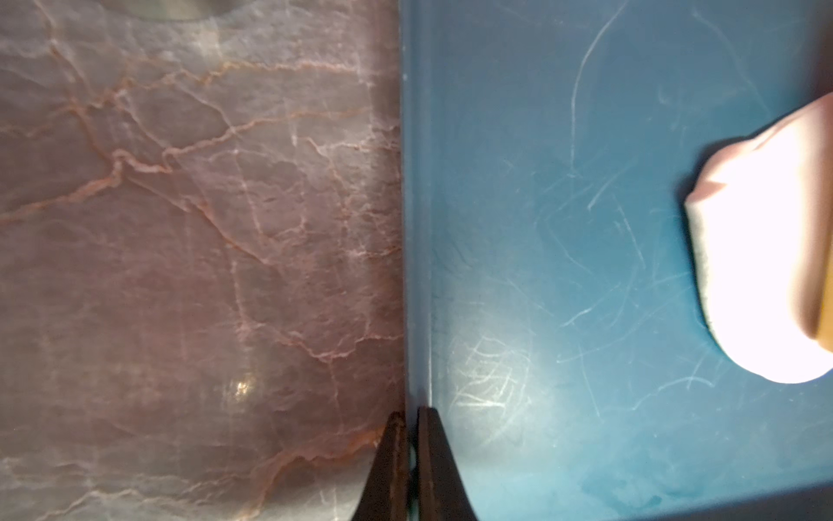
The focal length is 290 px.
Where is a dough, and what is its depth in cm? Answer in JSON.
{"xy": [759, 199], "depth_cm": 9.7}
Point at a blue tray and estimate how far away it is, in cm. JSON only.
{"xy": [571, 105], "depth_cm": 9.2}
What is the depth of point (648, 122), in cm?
9.6
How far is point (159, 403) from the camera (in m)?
0.086
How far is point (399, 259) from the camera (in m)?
0.093
